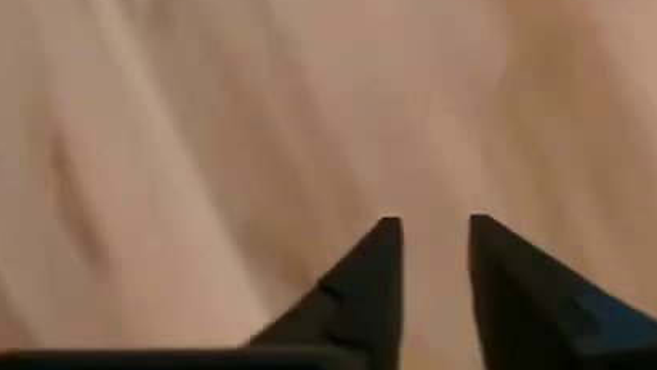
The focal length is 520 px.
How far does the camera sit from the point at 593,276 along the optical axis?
193mm

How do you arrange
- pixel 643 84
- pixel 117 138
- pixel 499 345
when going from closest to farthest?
pixel 499 345 → pixel 643 84 → pixel 117 138

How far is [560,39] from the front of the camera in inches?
7.23

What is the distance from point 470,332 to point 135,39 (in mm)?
171

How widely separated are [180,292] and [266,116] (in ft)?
0.25

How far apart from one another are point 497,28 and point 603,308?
14.6cm

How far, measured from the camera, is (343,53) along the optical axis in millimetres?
195

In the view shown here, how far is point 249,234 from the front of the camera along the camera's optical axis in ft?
0.68

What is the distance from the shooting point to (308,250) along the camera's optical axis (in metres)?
0.21

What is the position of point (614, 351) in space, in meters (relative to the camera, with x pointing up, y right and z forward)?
(-0.018, 0.031, 0.054)

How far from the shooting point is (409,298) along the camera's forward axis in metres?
0.20

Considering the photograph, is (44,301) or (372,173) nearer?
(372,173)

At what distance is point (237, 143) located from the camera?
204 mm

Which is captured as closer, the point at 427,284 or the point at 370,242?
the point at 370,242

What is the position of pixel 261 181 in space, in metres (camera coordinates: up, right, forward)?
(0.002, -0.025, 0.205)

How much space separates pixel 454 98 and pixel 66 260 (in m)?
0.16

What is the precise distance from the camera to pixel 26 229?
21.9 cm

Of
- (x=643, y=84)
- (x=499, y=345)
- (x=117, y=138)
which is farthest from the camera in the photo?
(x=117, y=138)

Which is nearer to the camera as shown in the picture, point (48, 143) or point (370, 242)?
point (370, 242)

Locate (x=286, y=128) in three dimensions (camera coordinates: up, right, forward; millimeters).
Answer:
(22, -16, 201)

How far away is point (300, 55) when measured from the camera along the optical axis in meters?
0.20

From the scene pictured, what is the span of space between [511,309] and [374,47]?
0.14 m

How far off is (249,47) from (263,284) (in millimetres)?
91
